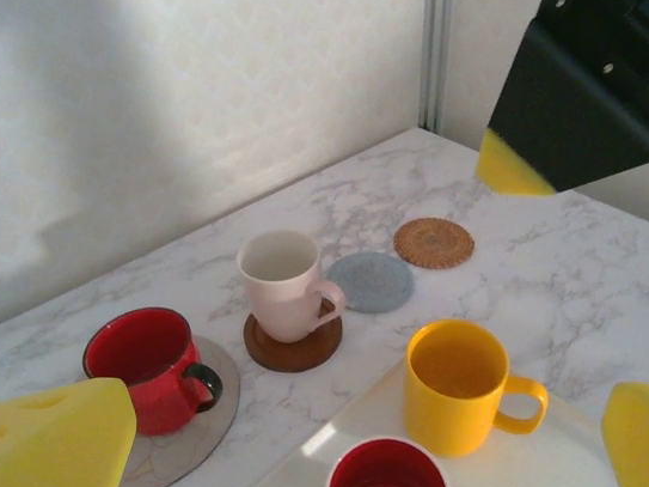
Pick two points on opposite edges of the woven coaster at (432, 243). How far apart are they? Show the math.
True span: about 10.7 cm
Edge pixels: (395, 243), (473, 243)
Span in the image = 473 - 395 = 78 px
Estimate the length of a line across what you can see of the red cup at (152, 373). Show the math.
True span: about 11.6 cm
Edge pixels: (116, 317), (185, 423)
Span in the image = sqrt((185 - 116)^2 + (423 - 317)^2) = 126 px
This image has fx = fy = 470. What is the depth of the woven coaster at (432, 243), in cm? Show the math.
Depth = focal length * true span / span in the image = 470 * 10.7 / 78 = 64.5 cm
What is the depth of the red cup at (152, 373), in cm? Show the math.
Depth = focal length * true span / span in the image = 470 * 11.6 / 126 = 43.3 cm
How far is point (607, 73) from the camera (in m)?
0.148
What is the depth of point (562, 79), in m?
0.150
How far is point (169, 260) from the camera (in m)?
0.623
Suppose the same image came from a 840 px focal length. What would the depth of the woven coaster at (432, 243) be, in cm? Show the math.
Depth = focal length * true span / span in the image = 840 * 10.7 / 78 = 115.2 cm
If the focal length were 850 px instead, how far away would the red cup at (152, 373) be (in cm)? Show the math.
Depth = focal length * true span / span in the image = 850 * 11.6 / 126 = 78.3 cm
